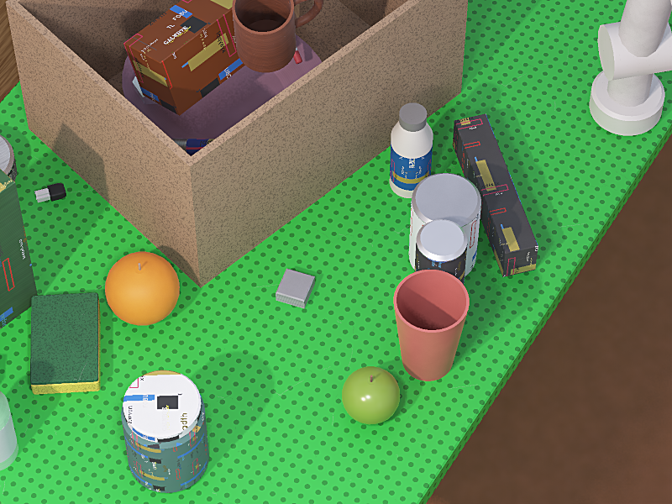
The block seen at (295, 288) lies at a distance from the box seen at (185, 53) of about 0.28 metres.
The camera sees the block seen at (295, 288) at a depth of 2.39 metres.
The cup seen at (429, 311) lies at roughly 2.34 metres from the camera.
